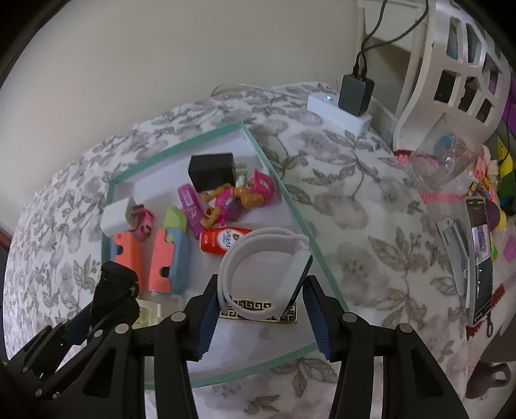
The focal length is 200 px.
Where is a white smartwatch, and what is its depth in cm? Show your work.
Location: (269, 239)
Edge pixels: (220, 264), (302, 281)
Apparent span = √((302 - 220)² + (281 - 264)²) = 84 px
True span ≈ 4.6 cm
Distance from the camera = focal length × true span / apparent span = 200 × 4.6 / 84 = 11.0 cm
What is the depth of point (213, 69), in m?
0.341
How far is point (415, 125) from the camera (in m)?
0.219
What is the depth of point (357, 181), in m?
0.234
